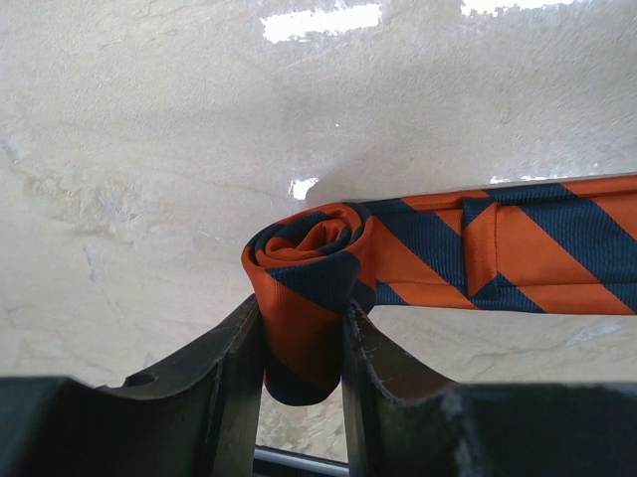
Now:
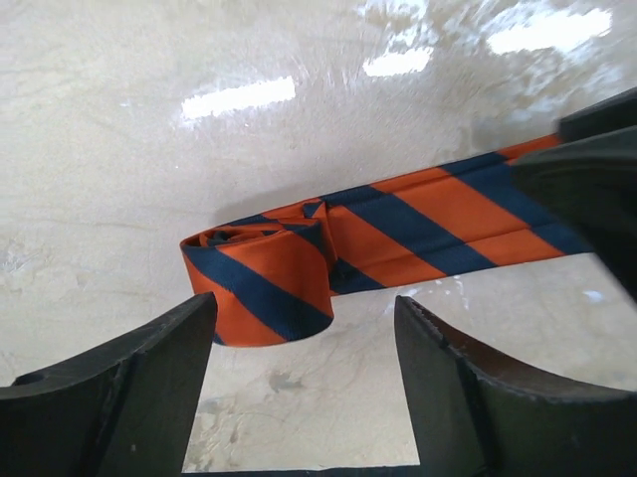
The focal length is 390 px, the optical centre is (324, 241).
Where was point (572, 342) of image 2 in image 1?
out of view
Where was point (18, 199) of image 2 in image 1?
[138, 143]
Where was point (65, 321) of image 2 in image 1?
[175, 283]
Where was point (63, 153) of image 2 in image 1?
[196, 94]
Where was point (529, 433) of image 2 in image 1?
on the gripper
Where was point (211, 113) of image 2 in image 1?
[399, 62]
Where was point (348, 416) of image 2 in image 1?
hidden
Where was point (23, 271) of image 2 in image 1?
[136, 224]
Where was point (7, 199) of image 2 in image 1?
[126, 141]
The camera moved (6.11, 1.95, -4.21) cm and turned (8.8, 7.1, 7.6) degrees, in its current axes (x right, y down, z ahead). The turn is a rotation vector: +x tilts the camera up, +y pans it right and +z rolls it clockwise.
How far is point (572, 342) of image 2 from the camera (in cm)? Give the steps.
In image 1: out of view, so can't triangulate
Depth ≈ 21.3 cm
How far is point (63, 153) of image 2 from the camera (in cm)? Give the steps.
In image 1: (196, 94)
Lens distortion: small
With the camera's turn undone = (196, 94) rotated by (-8.8, -7.1, -7.6) degrees = (132, 175)
Disparity in x = 132 - 63 = 69 px
Pixels from centre = 132 - 324 = -192 px
Depth = (focal length * move right - pixels from centre * move ahead) / disparity = (390 * 6.11 - (-192) * (-4.21)) / 69 = (2382.9 - 808.32) / 69 = 1574.58 / 69 = 22.8 cm
